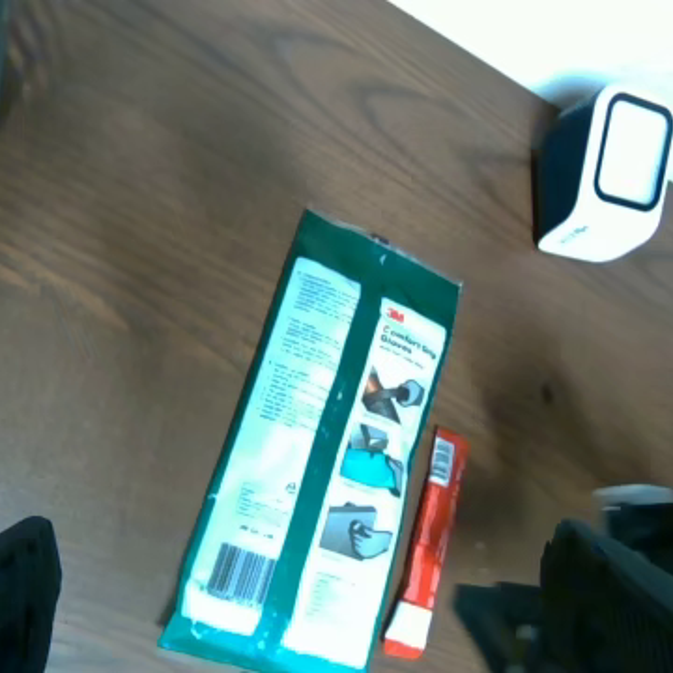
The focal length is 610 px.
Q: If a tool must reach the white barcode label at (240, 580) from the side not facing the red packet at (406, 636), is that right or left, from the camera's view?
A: Left.
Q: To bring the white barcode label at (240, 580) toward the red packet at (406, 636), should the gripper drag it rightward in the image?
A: Yes.
